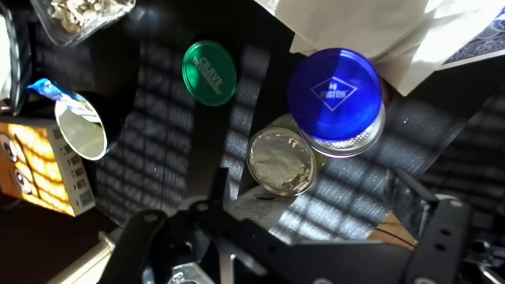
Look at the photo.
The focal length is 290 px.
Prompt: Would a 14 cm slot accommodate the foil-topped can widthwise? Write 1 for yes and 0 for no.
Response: 1

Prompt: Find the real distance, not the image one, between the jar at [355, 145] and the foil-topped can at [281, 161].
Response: 8.6 cm

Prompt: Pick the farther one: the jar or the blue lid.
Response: the jar

